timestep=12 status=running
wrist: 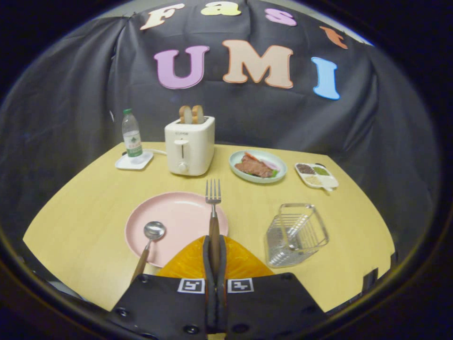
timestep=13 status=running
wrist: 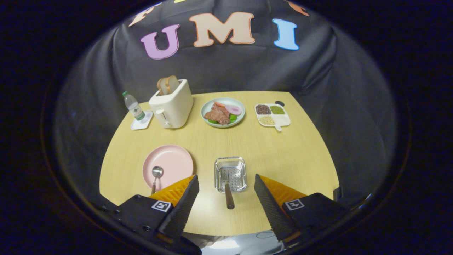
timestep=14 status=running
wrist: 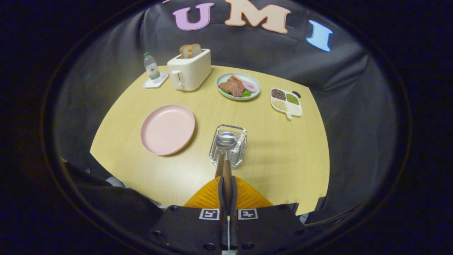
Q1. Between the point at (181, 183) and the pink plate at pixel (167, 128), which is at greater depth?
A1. The pink plate at pixel (167, 128)

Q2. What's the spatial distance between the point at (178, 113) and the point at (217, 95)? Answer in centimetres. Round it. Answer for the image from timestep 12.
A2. 23 cm

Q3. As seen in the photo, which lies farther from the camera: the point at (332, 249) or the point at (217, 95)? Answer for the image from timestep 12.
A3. The point at (217, 95)

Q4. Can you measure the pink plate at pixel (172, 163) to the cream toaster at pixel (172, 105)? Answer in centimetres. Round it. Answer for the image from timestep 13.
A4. 25 cm

